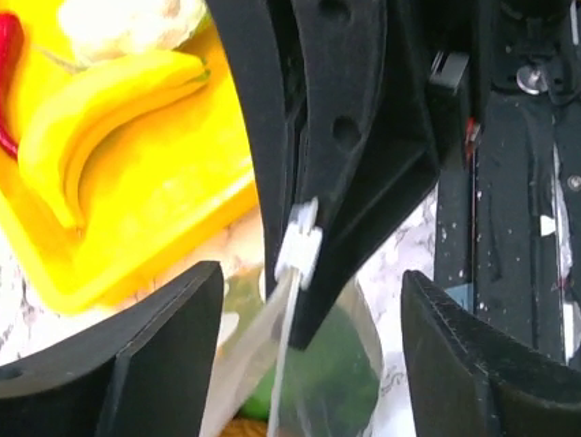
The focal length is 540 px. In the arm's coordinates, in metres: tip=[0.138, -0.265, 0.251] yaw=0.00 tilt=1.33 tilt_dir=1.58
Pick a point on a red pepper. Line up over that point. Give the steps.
Red pepper: pixel (3, 38)
Going straight down, the gripper lands at: (311, 299)
Offset right in the picture ≈ -0.284 m
Offset up in the picture ≈ 0.287 m
Picture right, in the arm's axes = (cos(yaw), sin(yaw)) = (cos(0.00), sin(0.00)) = (1.000, 0.000)
Picture up, in the arm's axes = (-sin(yaw), cos(yaw)) = (0.000, 1.000)
Move = offset right × picture right + offset up × picture up = -0.284 × (1.000, 0.000) + 0.287 × (0.000, 1.000) = (-0.284, 0.287) m
Target = tip + move = (0.138, -0.265) + (-0.284, 0.287) = (-0.146, 0.022) m
Length of the move = √((-0.284)² + 0.287²) = 0.404 m
Lined up already (within 0.02 m)? 0.404 ≥ 0.02, so no
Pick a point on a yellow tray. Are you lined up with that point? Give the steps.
Yellow tray: pixel (167, 182)
Going straight down, the gripper lands at: (311, 299)
Offset right in the picture ≈ -0.135 m
Offset up in the picture ≈ 0.161 m
Picture right, in the arm's axes = (cos(yaw), sin(yaw)) = (cos(0.00), sin(0.00)) = (1.000, 0.000)
Picture up, in the arm's axes = (-sin(yaw), cos(yaw)) = (0.000, 1.000)
Move = offset right × picture right + offset up × picture up = -0.135 × (1.000, 0.000) + 0.161 × (0.000, 1.000) = (-0.135, 0.161) m
Target = tip + move = (0.138, -0.265) + (-0.135, 0.161) = (0.003, -0.104) m
Length of the move = √((-0.135)² + 0.161²) = 0.210 m
Lined up (within 0.02 m)? 0.210 ≥ 0.02, so no
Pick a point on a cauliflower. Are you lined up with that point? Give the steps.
Cauliflower: pixel (130, 4)
Going straight down, the gripper lands at: (311, 299)
Offset right in the picture ≈ -0.150 m
Offset up in the picture ≈ 0.267 m
Picture right, in the arm's axes = (cos(yaw), sin(yaw)) = (cos(0.00), sin(0.00)) = (1.000, 0.000)
Picture up, in the arm's axes = (-sin(yaw), cos(yaw)) = (0.000, 1.000)
Move = offset right × picture right + offset up × picture up = -0.150 × (1.000, 0.000) + 0.267 × (0.000, 1.000) = (-0.150, 0.267) m
Target = tip + move = (0.138, -0.265) + (-0.150, 0.267) = (-0.012, 0.002) m
Length of the move = √((-0.150)² + 0.267²) = 0.306 m
Lined up (within 0.02 m)? 0.306 ≥ 0.02, so no
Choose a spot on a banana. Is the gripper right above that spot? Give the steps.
Banana: pixel (130, 86)
Going straight down, the gripper lands at: (311, 299)
Offset right in the picture ≈ -0.148 m
Offset up in the picture ≈ 0.207 m
Picture right, in the arm's axes = (cos(yaw), sin(yaw)) = (cos(0.00), sin(0.00)) = (1.000, 0.000)
Picture up, in the arm's axes = (-sin(yaw), cos(yaw)) = (0.000, 1.000)
Move = offset right × picture right + offset up × picture up = -0.148 × (1.000, 0.000) + 0.207 × (0.000, 1.000) = (-0.148, 0.207) m
Target = tip + move = (0.138, -0.265) + (-0.148, 0.207) = (-0.010, -0.058) m
Length of the move = √((-0.148)² + 0.207²) = 0.254 m
Lined up (within 0.02 m)? 0.254 ≥ 0.02, so no
